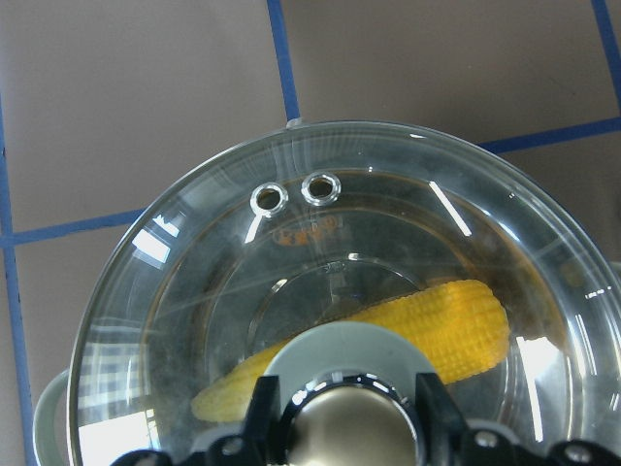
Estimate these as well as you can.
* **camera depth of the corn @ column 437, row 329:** 22.7 cm.
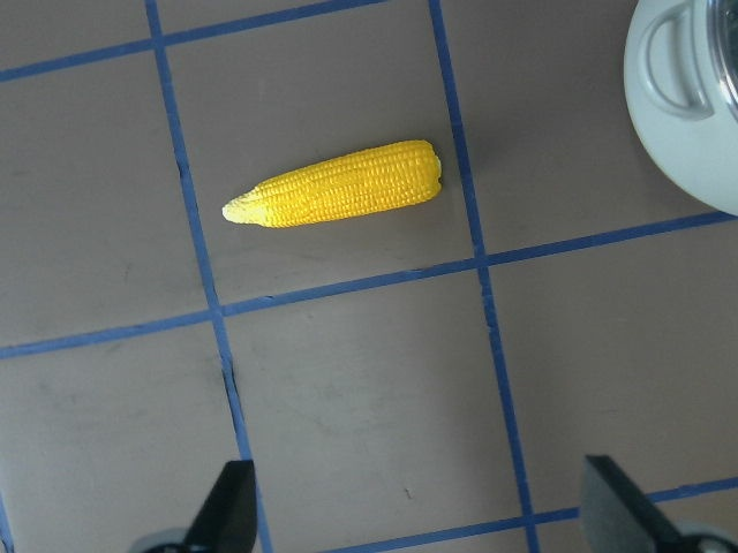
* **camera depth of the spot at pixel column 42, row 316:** 47.9 cm.
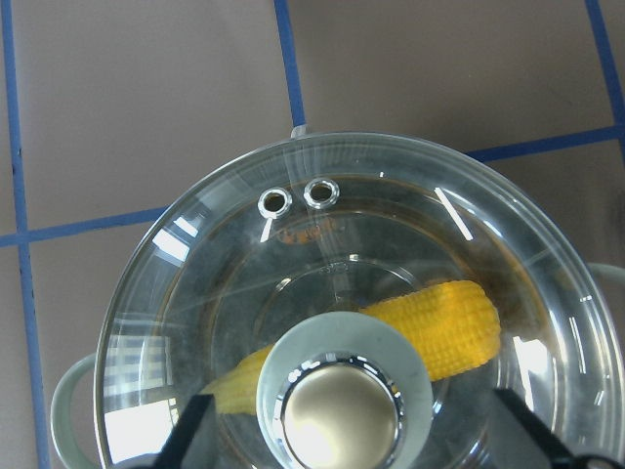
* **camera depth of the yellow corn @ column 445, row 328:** 24.2 cm.
